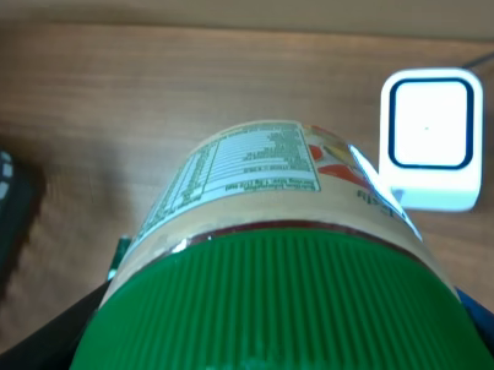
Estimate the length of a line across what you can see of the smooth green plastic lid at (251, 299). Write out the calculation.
Actual size ≈ 6.0 cm
Opposite edges: (109, 299), (456, 299)
Apparent size = 456 - 109 = 347 px
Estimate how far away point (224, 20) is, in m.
0.566
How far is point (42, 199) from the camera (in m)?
0.560
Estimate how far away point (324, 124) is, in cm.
47.8
